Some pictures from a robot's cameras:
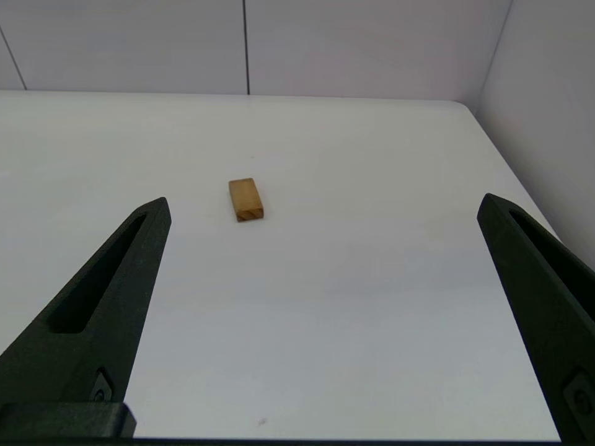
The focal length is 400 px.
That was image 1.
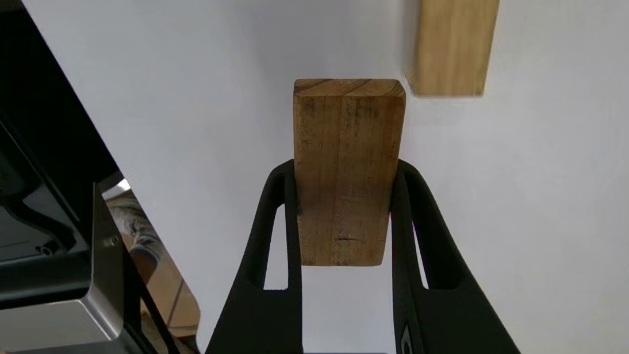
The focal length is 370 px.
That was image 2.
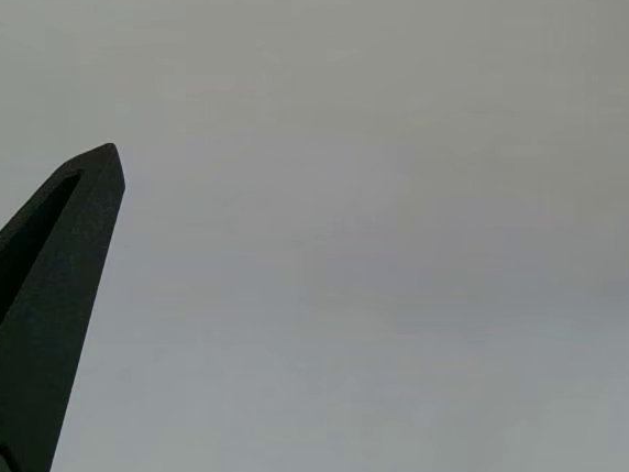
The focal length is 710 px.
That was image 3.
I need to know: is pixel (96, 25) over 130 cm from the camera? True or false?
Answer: false
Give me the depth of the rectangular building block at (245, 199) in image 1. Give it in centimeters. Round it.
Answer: About 42 cm from the camera.
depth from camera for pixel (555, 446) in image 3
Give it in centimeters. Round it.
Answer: Estimated at 29 cm.
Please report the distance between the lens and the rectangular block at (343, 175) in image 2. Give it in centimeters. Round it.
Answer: Estimated at 12 cm.
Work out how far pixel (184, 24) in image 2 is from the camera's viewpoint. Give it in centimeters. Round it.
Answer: That's 21 cm.
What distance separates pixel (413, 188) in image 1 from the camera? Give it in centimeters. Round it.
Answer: I'd say 47 cm.
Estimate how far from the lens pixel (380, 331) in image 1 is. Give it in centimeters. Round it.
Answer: I'd say 32 cm.
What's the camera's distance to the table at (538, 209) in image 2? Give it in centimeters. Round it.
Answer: It's roughly 26 cm from the lens.
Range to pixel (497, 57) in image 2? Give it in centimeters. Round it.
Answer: It's about 21 cm away.
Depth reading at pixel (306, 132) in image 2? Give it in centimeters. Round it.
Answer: It's 11 cm away.
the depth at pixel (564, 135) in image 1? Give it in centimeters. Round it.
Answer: Its depth is about 46 cm.
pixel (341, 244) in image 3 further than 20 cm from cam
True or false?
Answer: true
